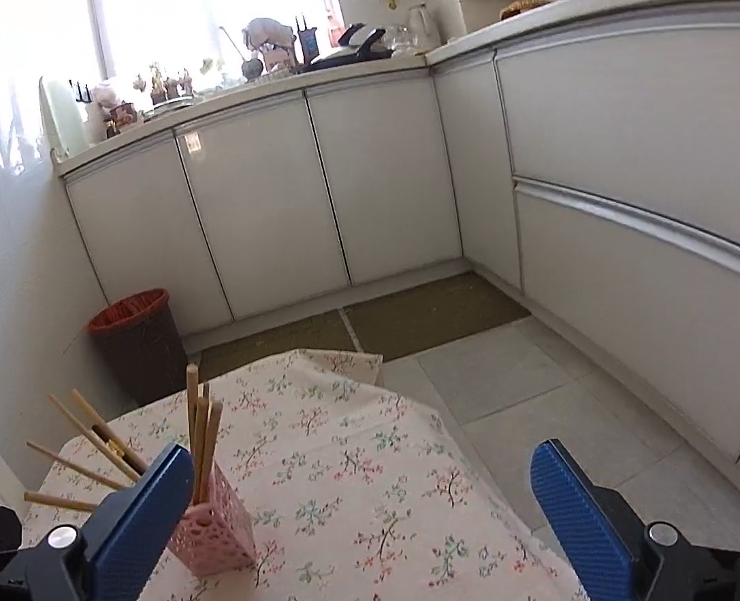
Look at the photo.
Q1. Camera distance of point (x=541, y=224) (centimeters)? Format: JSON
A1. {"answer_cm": 90.5}

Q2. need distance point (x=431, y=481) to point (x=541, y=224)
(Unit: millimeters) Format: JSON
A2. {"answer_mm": 707}

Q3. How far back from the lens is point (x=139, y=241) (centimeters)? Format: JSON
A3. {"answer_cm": 115.2}

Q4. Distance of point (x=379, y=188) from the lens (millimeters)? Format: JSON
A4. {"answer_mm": 1281}

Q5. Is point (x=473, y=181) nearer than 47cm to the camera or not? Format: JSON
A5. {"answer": false}

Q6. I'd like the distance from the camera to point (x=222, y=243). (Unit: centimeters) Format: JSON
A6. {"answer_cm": 122.5}

